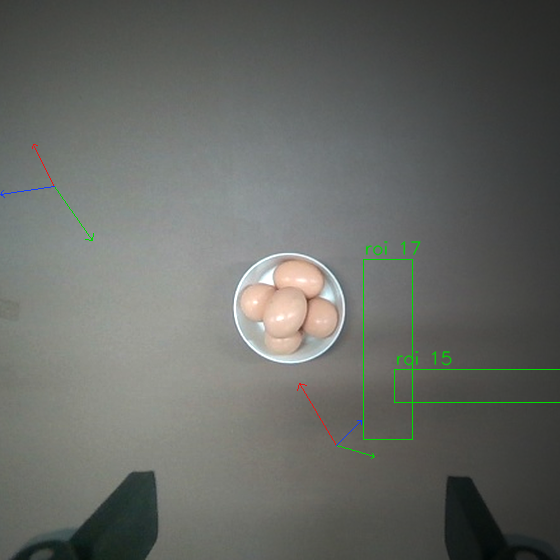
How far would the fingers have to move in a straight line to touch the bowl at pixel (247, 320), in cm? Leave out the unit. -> 39.5
